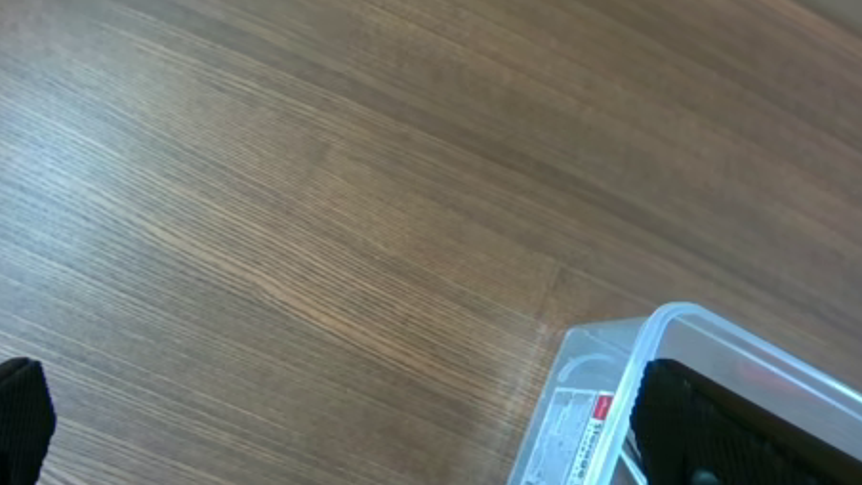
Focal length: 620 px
Find: distance between gripper tips and the white label near (578, 409).
~257 millimetres
The container near (578, 474) — how much sideways and how much up or down to line up?
105 millimetres to the right, then 173 millimetres down
Give the along-axis distance from the fingertip plane to the container near (578, 474).
~119 millimetres
